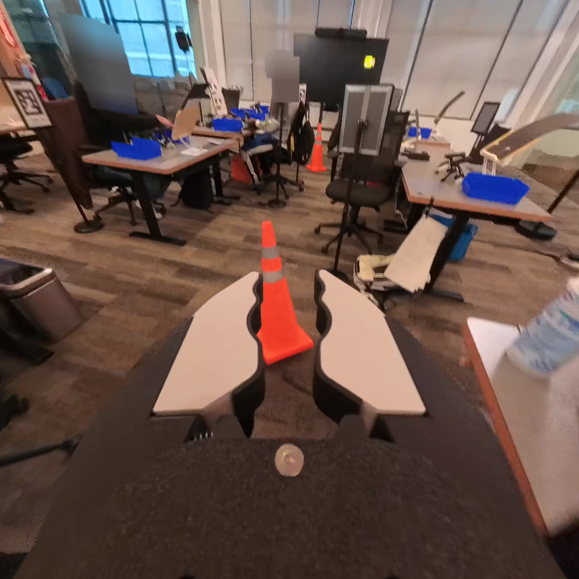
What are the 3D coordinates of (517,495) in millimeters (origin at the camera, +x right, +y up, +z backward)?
(45, -41, -48)

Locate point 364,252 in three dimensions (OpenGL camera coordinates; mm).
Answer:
(727, 360, -2348)

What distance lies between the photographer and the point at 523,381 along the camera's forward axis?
49.5cm

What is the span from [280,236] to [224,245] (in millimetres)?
565

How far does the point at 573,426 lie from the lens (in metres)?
0.431

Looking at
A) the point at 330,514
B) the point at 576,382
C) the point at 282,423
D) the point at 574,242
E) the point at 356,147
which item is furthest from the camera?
the point at 574,242

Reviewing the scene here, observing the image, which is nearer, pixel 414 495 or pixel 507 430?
pixel 414 495

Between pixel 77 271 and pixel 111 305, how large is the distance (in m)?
0.581

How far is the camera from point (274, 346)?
1.331 metres

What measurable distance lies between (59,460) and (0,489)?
177 millimetres

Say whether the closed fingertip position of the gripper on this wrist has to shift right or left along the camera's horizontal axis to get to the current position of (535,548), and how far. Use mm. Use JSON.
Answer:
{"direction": "right", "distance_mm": 43}

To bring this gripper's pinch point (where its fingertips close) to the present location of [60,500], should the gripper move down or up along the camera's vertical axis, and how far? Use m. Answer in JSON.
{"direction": "down", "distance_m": 0.049}

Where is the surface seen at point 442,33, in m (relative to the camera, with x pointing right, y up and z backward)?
(3.050, 5.112, -4.841)

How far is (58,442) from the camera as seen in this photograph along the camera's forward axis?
3.378 ft

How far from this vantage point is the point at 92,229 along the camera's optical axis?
2378 mm

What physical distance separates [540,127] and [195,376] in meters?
2.493

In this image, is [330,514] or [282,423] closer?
[330,514]

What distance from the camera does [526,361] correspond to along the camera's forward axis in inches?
19.56

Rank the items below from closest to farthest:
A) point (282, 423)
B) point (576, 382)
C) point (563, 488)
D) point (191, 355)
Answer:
point (191, 355), point (563, 488), point (576, 382), point (282, 423)

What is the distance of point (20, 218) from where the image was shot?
2496 mm

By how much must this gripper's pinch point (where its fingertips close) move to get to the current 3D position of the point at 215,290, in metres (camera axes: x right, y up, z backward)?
(-0.558, -0.014, -1.680)

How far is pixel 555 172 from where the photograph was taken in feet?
15.501

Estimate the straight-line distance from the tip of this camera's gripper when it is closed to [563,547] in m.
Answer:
0.523

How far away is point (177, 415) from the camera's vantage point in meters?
0.062

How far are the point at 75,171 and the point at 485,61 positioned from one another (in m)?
7.417

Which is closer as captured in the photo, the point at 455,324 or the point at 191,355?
the point at 191,355

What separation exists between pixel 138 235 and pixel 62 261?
60.5cm
